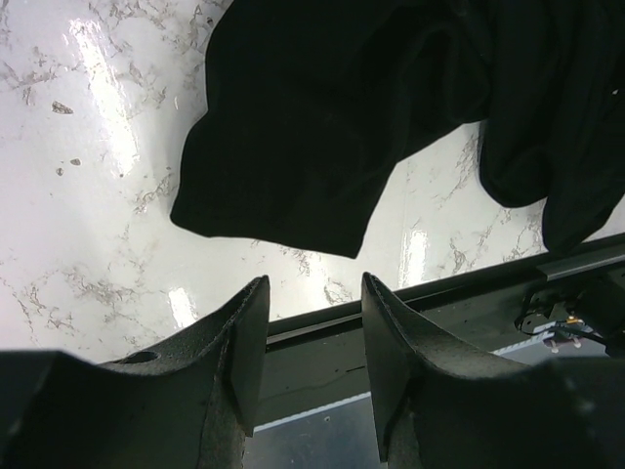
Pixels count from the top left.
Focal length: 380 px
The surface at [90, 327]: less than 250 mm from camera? No
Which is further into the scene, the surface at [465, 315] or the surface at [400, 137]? surface at [465, 315]
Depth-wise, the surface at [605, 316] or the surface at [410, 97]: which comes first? surface at [410, 97]
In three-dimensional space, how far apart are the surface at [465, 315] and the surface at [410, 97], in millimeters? 298
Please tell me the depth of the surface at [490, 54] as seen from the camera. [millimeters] 242
